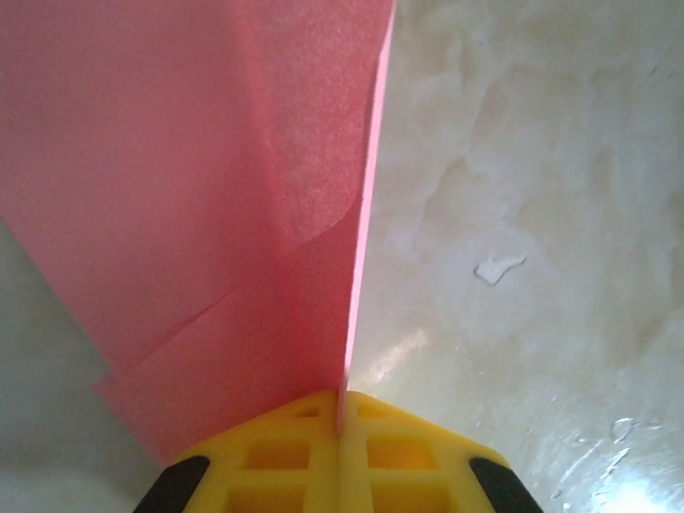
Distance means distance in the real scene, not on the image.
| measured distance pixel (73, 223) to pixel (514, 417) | 0.117 m. |
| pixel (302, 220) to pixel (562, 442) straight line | 0.101 m. |
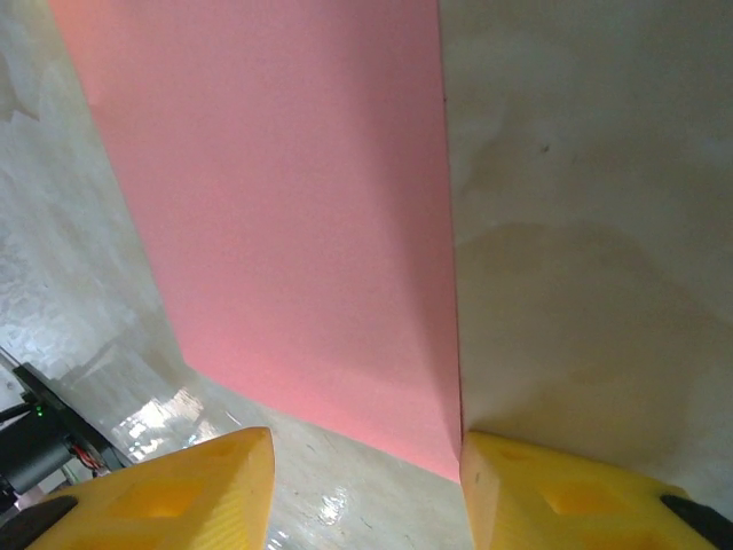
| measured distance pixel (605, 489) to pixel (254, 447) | 0.058 m. |
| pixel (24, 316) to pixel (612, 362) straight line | 0.393 m. |
